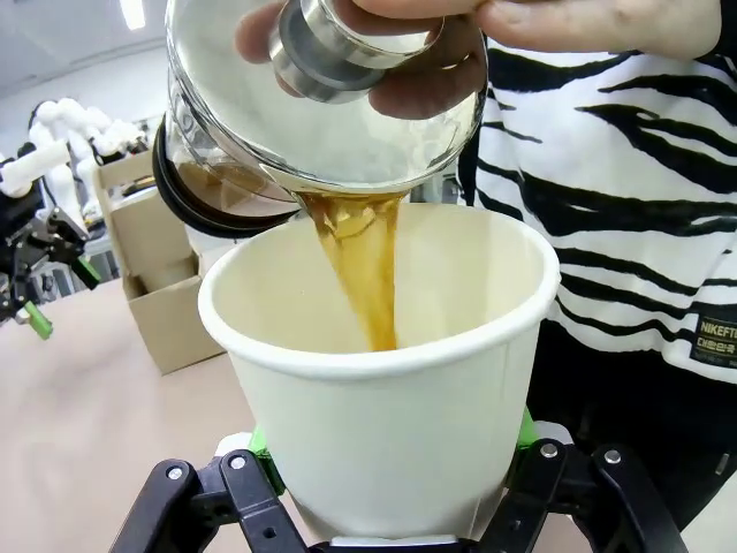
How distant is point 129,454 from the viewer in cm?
29.7

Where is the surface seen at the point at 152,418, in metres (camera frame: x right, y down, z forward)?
(-0.201, 0.123, 0.341)

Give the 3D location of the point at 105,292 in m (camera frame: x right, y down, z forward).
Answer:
(-0.480, 0.010, 0.662)

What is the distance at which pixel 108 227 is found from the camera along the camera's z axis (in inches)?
15.15

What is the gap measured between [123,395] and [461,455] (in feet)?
1.35

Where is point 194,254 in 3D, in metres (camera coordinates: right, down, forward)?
(-0.211, -0.039, 0.476)

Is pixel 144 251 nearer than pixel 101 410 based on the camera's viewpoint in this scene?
No

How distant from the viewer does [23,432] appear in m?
0.32

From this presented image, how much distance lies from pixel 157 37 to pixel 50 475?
21.006 feet

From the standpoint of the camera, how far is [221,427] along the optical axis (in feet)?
1.06

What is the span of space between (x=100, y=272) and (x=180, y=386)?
200.0 cm

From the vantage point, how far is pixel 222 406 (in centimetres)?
35.3

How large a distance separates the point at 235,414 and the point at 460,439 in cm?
30.6

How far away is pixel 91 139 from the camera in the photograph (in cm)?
178.0

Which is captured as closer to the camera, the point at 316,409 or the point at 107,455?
the point at 316,409

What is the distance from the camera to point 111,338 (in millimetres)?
496

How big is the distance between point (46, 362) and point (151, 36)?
19.655 feet

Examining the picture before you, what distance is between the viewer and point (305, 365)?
0.217 ft

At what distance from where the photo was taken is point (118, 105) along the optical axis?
16.474ft

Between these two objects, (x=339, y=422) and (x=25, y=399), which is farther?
(x=25, y=399)

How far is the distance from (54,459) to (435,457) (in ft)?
1.28

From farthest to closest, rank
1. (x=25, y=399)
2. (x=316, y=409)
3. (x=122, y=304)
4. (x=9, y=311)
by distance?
1. (x=122, y=304)
2. (x=25, y=399)
3. (x=9, y=311)
4. (x=316, y=409)

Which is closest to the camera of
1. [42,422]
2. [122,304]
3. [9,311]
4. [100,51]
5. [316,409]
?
[316,409]
